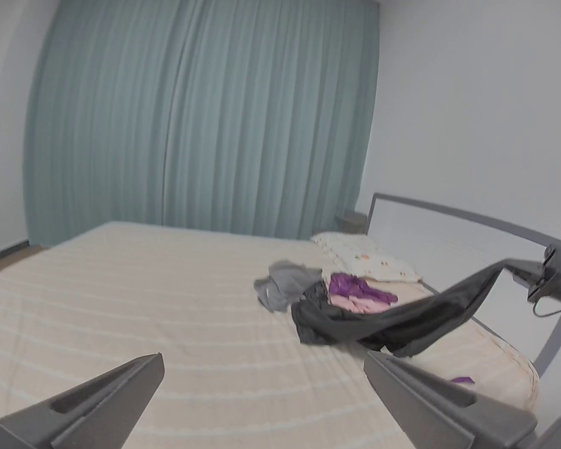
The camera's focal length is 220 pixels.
(1) I want to know how far the point at (134, 203) is from the camera.
A) 37 centimeters B) 17 centimeters C) 78 centimeters D) 164 centimeters
Solution: D
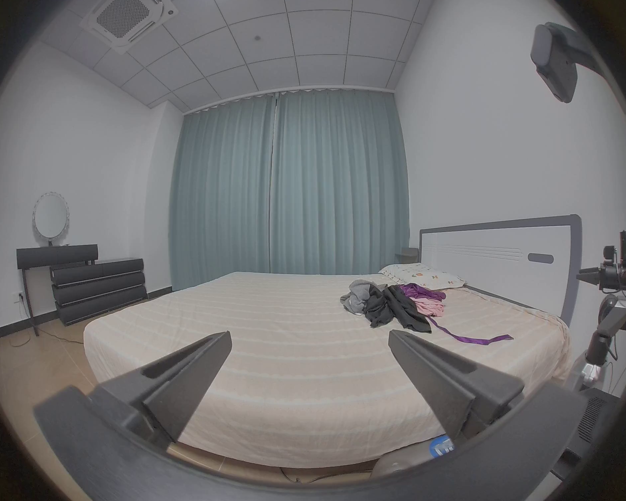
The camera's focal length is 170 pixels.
(2) I want to know how far the point at (400, 218) is from the camera.
A) 92 centimeters B) 408 centimeters C) 44 centimeters D) 194 centimeters
Solution: D
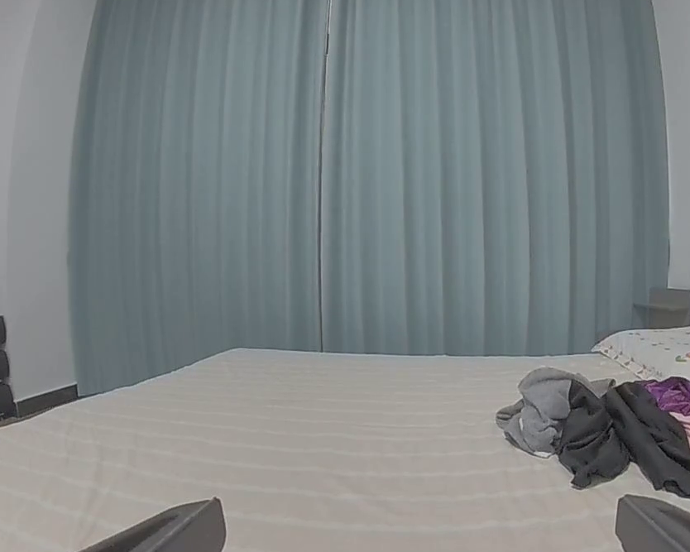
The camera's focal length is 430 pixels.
(3) I want to know how far the point at (593, 311) is from the camera.
A) 470 centimeters B) 289 centimeters C) 109 centimeters D) 178 centimeters
Solution: D
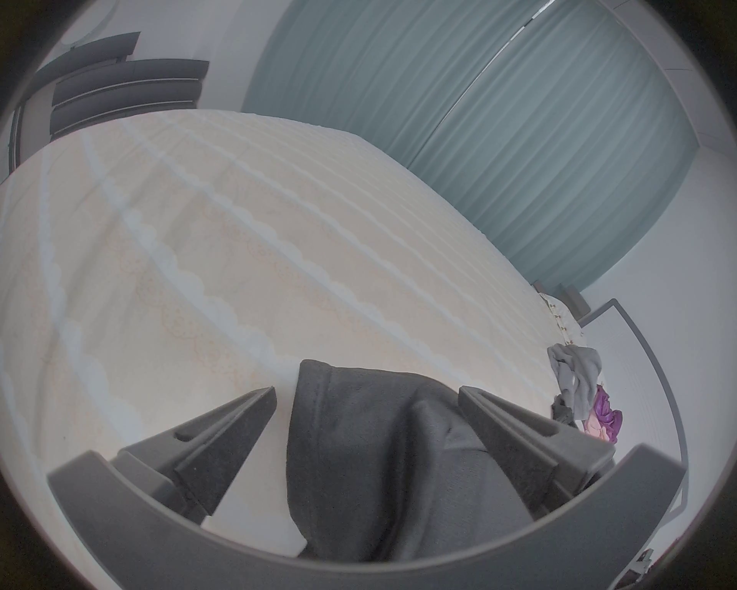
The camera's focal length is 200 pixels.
(4) I want to know how far the point at (211, 219) is from the camera.
A) 13 centimeters B) 46 centimeters C) 7 centimeters D) 25 centimeters
Solution: A
